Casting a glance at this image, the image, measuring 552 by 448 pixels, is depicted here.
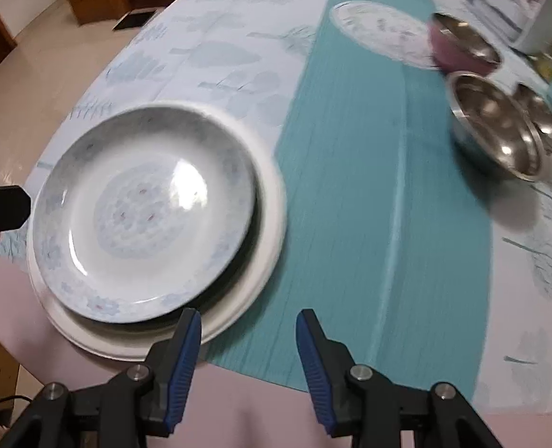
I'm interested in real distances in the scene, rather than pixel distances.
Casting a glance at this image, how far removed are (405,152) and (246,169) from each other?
0.532ft

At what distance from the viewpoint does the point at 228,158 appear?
0.208m

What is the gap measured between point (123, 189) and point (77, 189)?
0.151 ft

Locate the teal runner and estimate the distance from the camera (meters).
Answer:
(381, 208), 0.233 meters

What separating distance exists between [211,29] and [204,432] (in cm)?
44.4

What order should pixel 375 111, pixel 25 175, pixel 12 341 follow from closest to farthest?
pixel 12 341 < pixel 375 111 < pixel 25 175

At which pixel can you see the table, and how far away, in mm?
(228, 413), 168 mm

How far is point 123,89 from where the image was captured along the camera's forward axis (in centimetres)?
27.7

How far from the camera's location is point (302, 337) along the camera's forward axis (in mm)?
107

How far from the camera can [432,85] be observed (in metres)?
0.307

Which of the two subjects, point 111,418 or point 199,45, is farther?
point 199,45

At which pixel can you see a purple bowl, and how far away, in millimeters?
[462,46], 259 millimeters

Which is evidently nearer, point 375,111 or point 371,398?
point 371,398

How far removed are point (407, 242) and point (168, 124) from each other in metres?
0.219

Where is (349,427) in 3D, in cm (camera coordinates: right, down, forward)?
(2.1, 5.4, 6.3)

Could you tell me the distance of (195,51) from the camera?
0.996ft

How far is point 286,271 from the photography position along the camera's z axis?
20.9cm

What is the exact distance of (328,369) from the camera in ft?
0.265

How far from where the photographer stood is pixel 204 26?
329 mm

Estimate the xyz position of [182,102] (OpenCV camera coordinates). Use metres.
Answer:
(-0.093, -0.126, 0.270)
